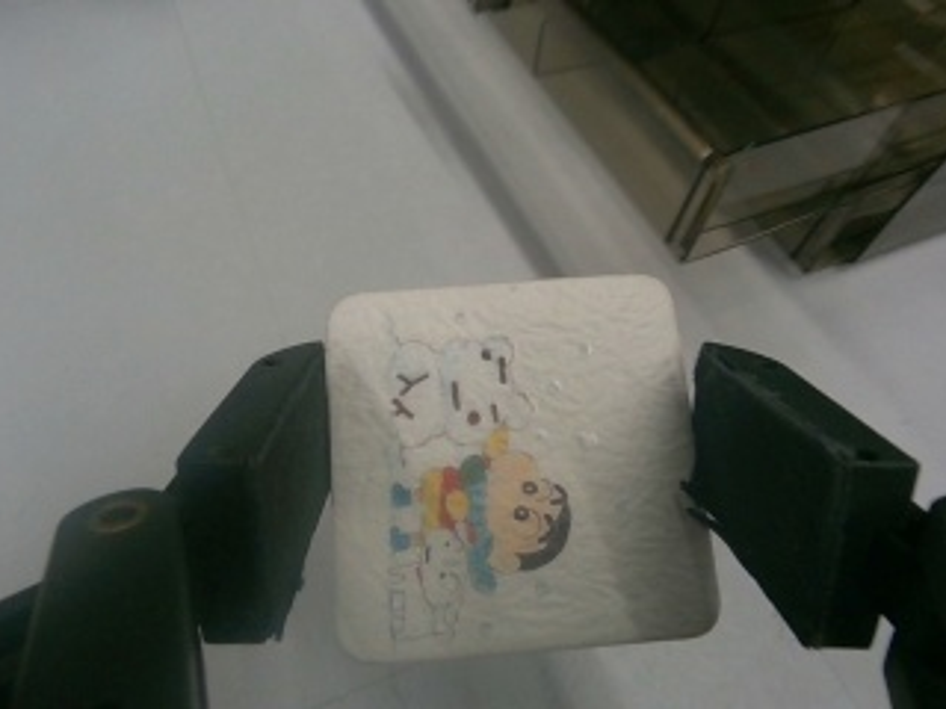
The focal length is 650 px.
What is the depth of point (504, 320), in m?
0.09
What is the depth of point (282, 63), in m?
0.26
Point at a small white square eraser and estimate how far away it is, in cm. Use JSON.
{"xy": [521, 542], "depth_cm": 8.6}
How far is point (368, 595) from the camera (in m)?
0.09
